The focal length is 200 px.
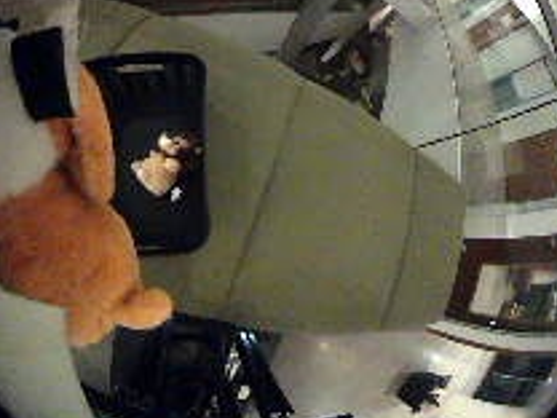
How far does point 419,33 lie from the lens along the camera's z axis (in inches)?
108.32

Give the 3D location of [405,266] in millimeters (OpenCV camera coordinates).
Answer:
(475, 237, 687)

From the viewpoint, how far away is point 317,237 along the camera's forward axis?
0.559 meters

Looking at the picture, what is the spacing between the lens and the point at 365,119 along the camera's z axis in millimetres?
625

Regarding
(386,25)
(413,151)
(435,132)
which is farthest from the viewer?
(386,25)

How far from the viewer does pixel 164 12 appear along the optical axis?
226.3 cm

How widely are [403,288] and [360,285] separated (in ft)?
0.771

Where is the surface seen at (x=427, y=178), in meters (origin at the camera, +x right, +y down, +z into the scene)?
(0.643, -0.104, 0.740)

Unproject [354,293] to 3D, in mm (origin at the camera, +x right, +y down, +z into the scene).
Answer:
(237, 275, 608)

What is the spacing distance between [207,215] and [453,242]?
1.140 meters

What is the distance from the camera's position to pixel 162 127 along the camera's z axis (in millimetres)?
415

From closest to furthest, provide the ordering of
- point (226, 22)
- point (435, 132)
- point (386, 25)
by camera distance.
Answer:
point (435, 132)
point (226, 22)
point (386, 25)

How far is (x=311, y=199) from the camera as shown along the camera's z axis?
21.75 inches

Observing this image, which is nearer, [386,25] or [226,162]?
[226,162]

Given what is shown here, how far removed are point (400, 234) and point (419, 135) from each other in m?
2.766

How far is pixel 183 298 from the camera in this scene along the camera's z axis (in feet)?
1.474

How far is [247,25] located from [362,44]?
3.593m

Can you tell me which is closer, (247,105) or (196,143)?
(196,143)

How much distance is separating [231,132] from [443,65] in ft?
13.057

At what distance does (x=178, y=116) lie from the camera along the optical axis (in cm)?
42.5

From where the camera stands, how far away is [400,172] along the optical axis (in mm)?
677

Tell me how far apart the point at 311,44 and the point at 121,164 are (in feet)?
19.143

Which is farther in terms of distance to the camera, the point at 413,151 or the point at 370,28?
the point at 370,28
